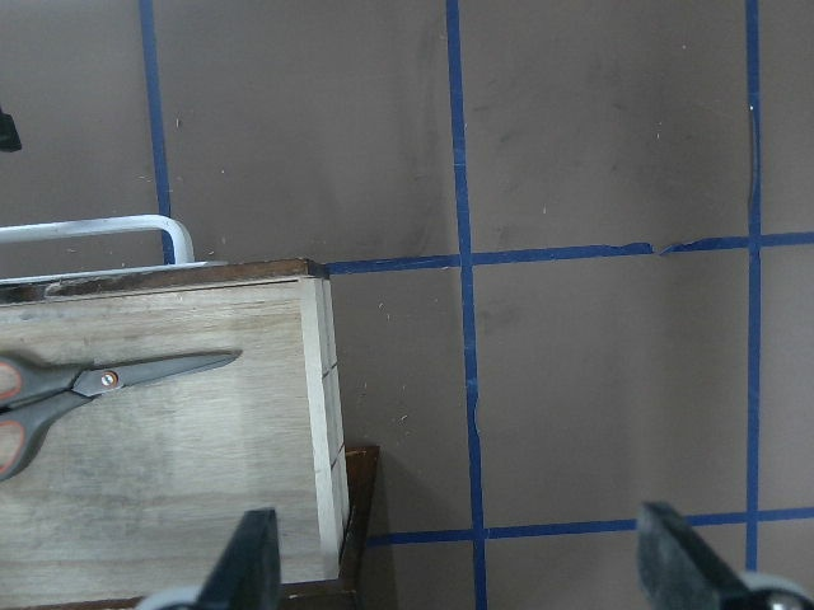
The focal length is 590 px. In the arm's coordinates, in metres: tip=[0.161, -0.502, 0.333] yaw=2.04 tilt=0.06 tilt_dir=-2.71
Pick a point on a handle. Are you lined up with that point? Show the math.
Handle: pixel (23, 426)
Spot straight below the gripper: (427, 357)
Gap right in the image ≈ -0.255 m
Gap up in the image ≈ -0.020 m
Image right, in the arm's axes = (cos(yaw), sin(yaw)) = (cos(2.04), sin(2.04)) = (-0.452, 0.892)
Image up, in the arm's axes = (-sin(yaw), cos(yaw)) = (-0.892, -0.452)
Move = gap right × image right + gap up × image up = -0.255 × (-0.452, 0.892) + (-0.020) × (-0.892, -0.452) = (0.133, -0.218) m
Target = tip + move = (0.161, -0.502) + (0.133, -0.218) = (0.294, -0.720) m
Distance to move = √(0.133² + (-0.218)²) = 0.255 m
Lined up (within 0.02 m)? 0.255 ≥ 0.02, so no
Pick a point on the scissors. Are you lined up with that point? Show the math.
Scissors: pixel (38, 394)
Spot straight below the gripper: (427, 357)
Gap right in the image ≈ -0.245 m
Gap up in the image ≈ 0.000 m
Image right, in the arm's axes = (cos(yaw), sin(yaw)) = (cos(2.04), sin(2.04)) = (-0.452, 0.892)
Image up, in the arm's axes = (-sin(yaw), cos(yaw)) = (-0.892, -0.452)
Move = gap right × image right + gap up × image up = -0.245 × (-0.452, 0.892) + 0.000 × (-0.892, -0.452) = (0.111, -0.219) m
Target = tip + move = (0.161, -0.502) + (0.111, -0.219) = (0.272, -0.721) m
Distance to move = √(0.111² + (-0.219)²) = 0.246 m
Lined up (within 0.02 m)? 0.246 ≥ 0.02, so no
